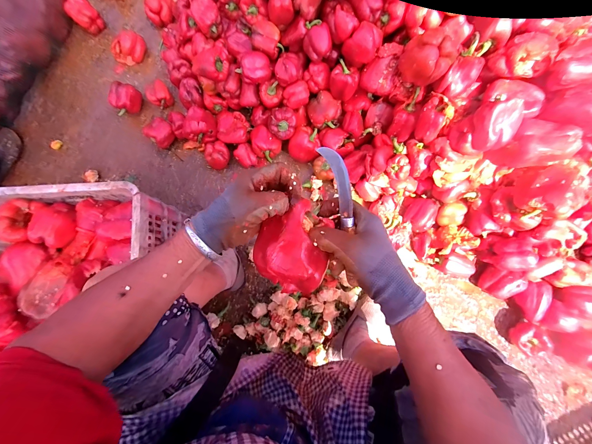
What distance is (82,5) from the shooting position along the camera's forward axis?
2.900ft

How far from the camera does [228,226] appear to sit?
29.3cm

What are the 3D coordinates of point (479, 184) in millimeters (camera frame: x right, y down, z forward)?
(498, -100, 683)

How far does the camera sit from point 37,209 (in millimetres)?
563

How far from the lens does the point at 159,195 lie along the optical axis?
0.850 metres

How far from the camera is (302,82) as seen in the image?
717 mm

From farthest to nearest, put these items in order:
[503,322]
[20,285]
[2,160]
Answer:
1. [2,160]
2. [503,322]
3. [20,285]

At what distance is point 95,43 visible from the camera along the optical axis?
985 mm

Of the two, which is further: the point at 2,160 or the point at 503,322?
the point at 2,160

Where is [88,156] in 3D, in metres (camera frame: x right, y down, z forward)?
(-0.727, -0.228, 0.884)

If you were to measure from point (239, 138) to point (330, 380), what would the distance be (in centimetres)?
67.9

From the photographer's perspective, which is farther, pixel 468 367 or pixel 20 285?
pixel 20 285

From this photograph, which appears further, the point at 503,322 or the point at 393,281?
the point at 503,322

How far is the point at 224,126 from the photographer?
82.7cm

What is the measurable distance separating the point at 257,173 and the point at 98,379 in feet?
0.872

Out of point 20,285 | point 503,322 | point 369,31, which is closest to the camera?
point 20,285

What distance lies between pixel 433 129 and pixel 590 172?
1.281 feet

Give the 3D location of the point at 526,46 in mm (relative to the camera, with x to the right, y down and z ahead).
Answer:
(486, -371, 533)

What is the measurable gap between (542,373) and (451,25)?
3.189 feet

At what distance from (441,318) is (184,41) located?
3.880ft

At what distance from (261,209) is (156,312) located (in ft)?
0.535

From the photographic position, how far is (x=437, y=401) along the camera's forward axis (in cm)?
23.4

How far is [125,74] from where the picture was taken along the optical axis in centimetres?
92.2
